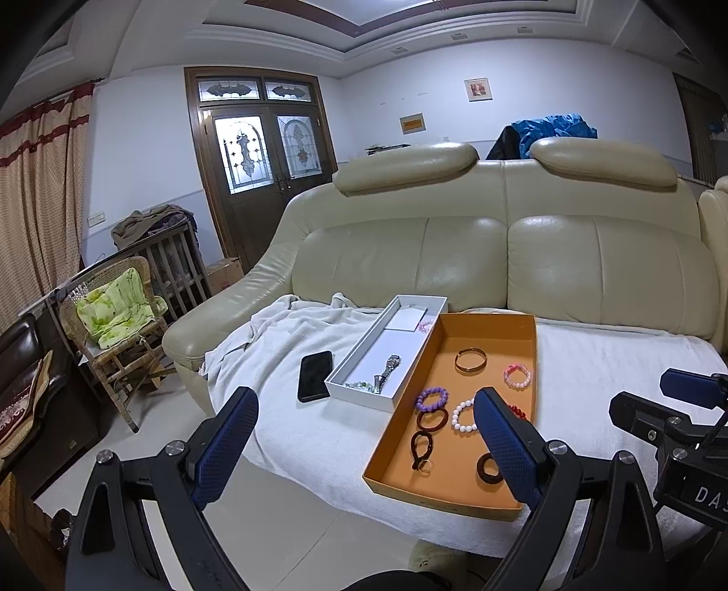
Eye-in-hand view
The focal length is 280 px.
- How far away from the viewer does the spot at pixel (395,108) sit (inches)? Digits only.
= 145.6
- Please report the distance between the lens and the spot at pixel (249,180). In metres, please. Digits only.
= 2.898
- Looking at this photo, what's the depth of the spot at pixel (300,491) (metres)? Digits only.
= 0.701
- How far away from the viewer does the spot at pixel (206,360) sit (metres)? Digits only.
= 0.687
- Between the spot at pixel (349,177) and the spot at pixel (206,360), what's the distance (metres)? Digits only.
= 0.776
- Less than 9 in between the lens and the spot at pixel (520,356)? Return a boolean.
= False
